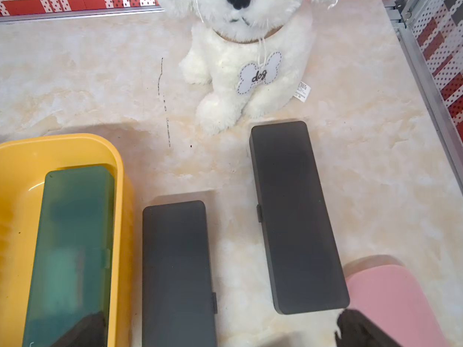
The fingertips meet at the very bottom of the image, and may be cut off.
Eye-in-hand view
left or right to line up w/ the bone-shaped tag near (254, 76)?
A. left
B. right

B.

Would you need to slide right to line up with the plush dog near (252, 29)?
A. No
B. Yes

B.

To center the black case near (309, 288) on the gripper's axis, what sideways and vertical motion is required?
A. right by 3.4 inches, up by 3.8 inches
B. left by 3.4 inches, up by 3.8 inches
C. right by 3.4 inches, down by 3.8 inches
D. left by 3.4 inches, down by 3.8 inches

C.

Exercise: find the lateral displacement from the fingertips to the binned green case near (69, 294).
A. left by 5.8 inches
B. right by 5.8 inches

A.

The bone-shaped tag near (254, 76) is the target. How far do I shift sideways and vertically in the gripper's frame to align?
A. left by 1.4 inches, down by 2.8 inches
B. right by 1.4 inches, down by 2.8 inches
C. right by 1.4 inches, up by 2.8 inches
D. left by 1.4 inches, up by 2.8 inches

C.

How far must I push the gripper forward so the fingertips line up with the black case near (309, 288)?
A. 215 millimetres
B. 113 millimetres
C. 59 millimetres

B.

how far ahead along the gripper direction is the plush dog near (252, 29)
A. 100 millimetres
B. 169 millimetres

B.

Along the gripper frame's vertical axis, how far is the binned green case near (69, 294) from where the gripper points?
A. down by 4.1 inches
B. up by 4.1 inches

A.

